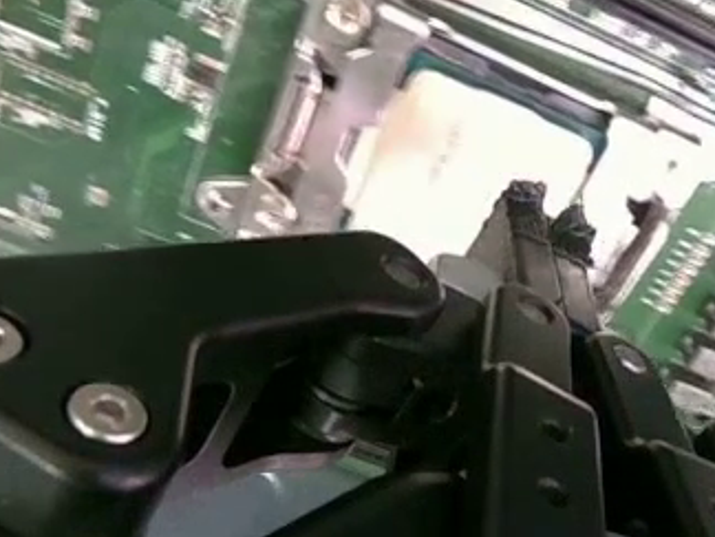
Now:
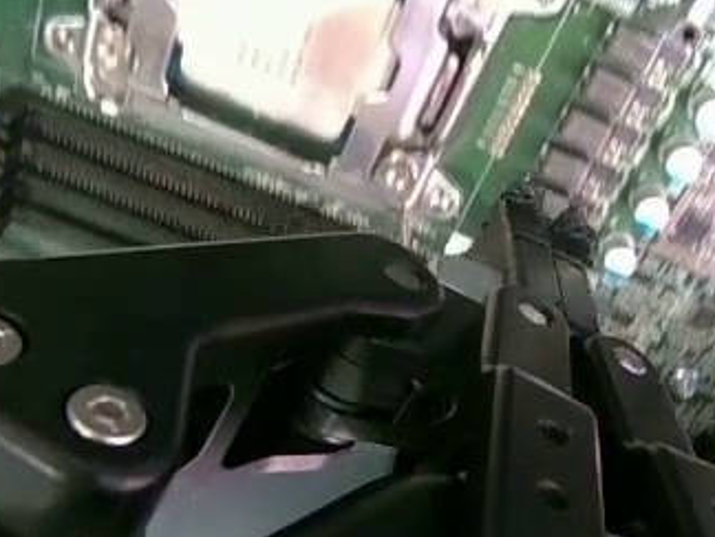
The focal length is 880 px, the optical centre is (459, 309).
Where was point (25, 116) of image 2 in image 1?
hidden
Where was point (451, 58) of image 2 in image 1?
[632, 225]
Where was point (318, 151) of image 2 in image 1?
hidden
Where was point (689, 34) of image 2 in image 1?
out of view
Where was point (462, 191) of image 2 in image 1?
hidden
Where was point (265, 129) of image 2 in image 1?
hidden
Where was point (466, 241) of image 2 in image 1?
hidden
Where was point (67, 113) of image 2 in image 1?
hidden
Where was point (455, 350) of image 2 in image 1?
on the gripper
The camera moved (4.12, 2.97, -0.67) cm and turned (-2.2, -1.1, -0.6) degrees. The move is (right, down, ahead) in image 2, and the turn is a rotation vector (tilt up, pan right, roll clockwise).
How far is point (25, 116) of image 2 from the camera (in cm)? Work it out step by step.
Same point in image 1: hidden, so can't triangulate
Depth by eye ≈ 20.6 cm
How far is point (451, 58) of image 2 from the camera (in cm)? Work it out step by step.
Same point in image 1: (632, 225)
Lens distortion: small
Corrected for the turn = (632, 225) rotated by (2.2, 1.1, 0.6) degrees = (651, 192)
Disparity in x = 651 − 451 = 200 px
Pixels from centre = 651 − 459 = 192 px
Depth = (focal length × move right − pixels from centre × move ahead) / disparity = (880 × 4.12 − 192 × (-0.67)) / 200 = (3625.6 − (-128.64)) / 200 = 3754.24 / 200 = 18.8 cm
